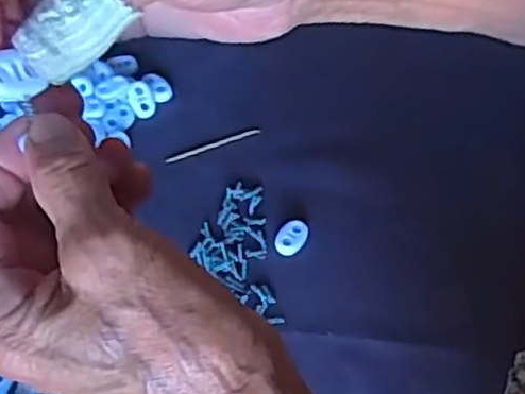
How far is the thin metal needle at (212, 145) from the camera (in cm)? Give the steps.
Edges: (164, 162), (260, 129)
Real size ≈ 6.4 cm
Apparent size = √((260 - 164)² + (162 - 129)²) = 102 px
Focal length ≈ 720 px
Depth = focal length · real size / apparent size = 720 · 6.4 / 102 = 45.2 cm
